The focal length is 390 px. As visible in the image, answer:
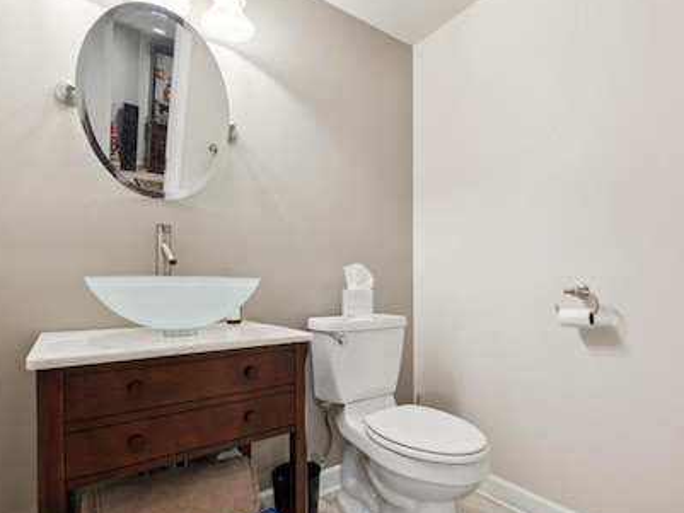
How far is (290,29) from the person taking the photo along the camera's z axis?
1.76 metres

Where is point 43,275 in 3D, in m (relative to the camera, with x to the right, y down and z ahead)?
(-0.86, 0.07, 1.21)

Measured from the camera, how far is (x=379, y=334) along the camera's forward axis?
1572mm

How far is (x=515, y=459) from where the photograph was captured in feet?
4.94

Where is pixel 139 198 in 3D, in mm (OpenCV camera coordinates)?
(-655, -176, 1373)

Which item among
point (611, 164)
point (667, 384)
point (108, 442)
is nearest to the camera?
point (108, 442)

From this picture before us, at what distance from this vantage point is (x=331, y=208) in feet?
5.92

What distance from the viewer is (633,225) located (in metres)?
1.24

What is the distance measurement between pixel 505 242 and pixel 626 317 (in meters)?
0.54

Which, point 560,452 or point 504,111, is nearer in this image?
point 560,452

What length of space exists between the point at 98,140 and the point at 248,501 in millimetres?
1164

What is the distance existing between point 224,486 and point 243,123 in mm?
1263

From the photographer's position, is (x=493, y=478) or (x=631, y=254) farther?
(x=493, y=478)

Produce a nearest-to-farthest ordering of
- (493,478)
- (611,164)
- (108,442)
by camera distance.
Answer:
(108,442) < (611,164) < (493,478)

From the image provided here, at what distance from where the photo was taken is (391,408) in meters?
1.51

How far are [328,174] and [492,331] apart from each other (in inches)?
39.5

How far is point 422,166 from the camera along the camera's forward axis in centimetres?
207

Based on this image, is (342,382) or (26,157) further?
(342,382)

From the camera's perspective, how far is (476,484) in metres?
1.11

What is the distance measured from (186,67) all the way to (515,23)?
130cm

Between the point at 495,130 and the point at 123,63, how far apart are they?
1.40 meters

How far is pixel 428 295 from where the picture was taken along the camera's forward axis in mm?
1974

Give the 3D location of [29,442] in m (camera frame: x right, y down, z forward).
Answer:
(-0.89, 0.55, 1.15)
